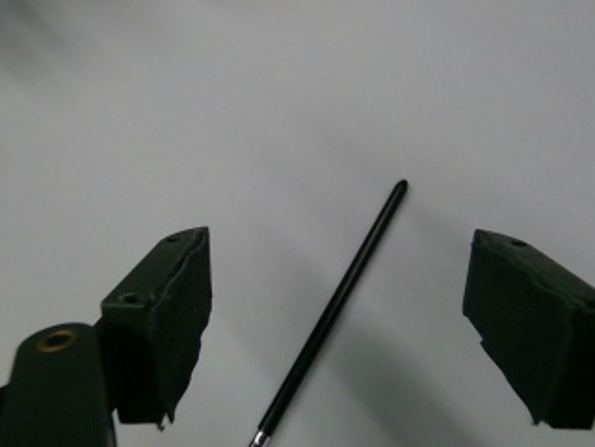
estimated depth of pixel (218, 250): 0.175 m
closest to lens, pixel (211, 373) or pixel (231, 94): pixel (211, 373)
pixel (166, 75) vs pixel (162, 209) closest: pixel (162, 209)
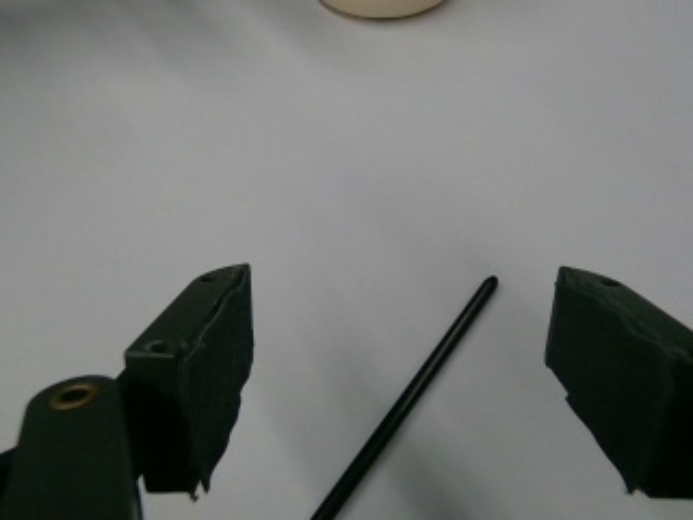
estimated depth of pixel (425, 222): 0.203 m
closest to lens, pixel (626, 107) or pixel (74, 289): pixel (74, 289)
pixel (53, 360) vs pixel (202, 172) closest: pixel (53, 360)
